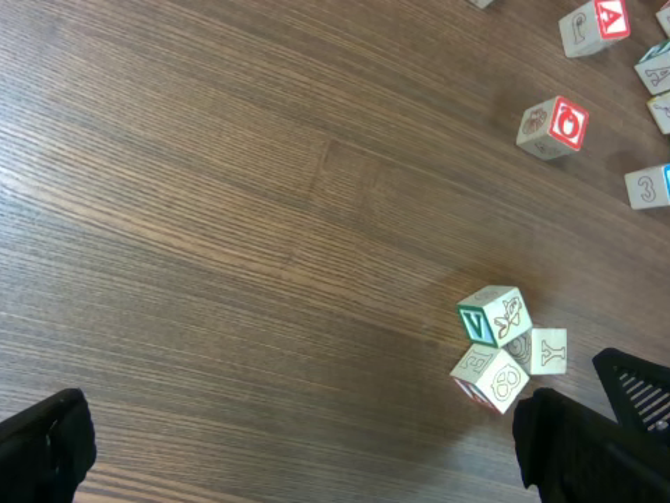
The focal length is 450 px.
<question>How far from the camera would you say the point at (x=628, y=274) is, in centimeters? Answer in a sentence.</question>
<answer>Relative to the camera, the point at (x=628, y=274) sits at a depth of 37.4 centimeters.</answer>
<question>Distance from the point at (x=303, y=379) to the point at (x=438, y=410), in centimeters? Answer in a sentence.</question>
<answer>Taking depth into account, the point at (x=438, y=410) and the point at (x=303, y=379) are 9.9 centimeters apart.</answer>
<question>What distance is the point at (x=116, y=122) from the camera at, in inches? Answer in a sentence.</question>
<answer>The depth of the point at (x=116, y=122) is 9.5 inches.</answer>
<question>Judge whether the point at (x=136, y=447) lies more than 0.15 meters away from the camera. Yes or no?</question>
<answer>yes</answer>
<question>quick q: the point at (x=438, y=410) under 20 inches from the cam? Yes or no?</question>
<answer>yes</answer>
